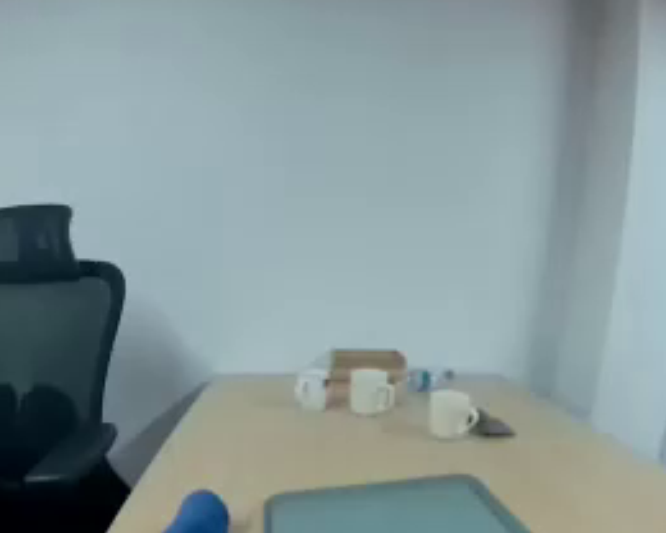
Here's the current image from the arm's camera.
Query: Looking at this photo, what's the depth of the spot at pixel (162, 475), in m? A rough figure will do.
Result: About 0.58 metres.
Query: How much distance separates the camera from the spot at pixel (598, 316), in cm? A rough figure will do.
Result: About 112 centimetres.
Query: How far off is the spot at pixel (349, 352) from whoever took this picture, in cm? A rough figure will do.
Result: About 120 centimetres.
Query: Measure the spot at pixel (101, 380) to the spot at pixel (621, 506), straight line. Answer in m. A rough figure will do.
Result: About 1.05 metres.
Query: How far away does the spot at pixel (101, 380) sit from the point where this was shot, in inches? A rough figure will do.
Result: About 32 inches.
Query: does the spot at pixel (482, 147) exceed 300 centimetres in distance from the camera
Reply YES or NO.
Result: NO.
